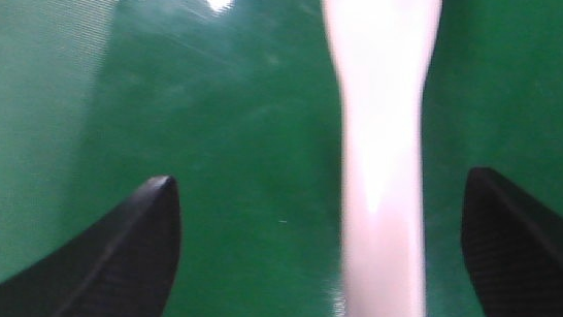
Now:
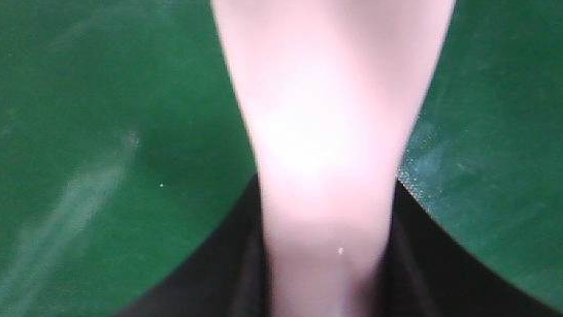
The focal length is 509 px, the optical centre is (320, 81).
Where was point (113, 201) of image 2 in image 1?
[239, 235]
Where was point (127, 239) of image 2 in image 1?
[239, 267]
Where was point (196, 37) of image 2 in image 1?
[323, 126]
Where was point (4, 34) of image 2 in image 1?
[208, 109]
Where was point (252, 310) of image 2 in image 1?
on the gripper
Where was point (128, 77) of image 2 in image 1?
[274, 147]
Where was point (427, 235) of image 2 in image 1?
on the gripper
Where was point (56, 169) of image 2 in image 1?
[209, 204]
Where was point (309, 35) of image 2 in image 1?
[415, 118]
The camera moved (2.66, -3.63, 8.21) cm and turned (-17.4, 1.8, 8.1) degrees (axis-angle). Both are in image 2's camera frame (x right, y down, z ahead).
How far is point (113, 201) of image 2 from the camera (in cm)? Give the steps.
Match in image 1: (239, 235)
Lens distortion: small
With the camera's turn undone = (239, 235) rotated by (17.4, -1.8, -8.1) degrees = (238, 87)
Parallax in x = 238 - 113 = 125 px
Pixels from centre = 238 - 320 = -82 px
Depth = (focal length * move right - pixels from centre * move ahead) / parallax = (509 * 2.66 - (-82) * 8.21) / 125 = (1353.94 - (-673.22)) / 125 = 2027.16 / 125 = 16.2 cm
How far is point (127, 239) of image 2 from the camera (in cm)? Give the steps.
Match in image 1: (239, 267)
Lens distortion: small
With the camera's turn undone = (239, 267) rotated by (17.4, -1.8, -8.1) degrees = (243, 116)
Parallax in y = 116 - 239 = -123 px
Pixels from centre = 116 - 81 = 35 px
Depth = (focal length * move down - pixels from centre * move ahead) / parallax = (509 * (-3.63) - 35 * 8.21) / (-123) = (-1847.67 - 287.35) / (-123) = -2135.02 / (-123) = 17.4 cm
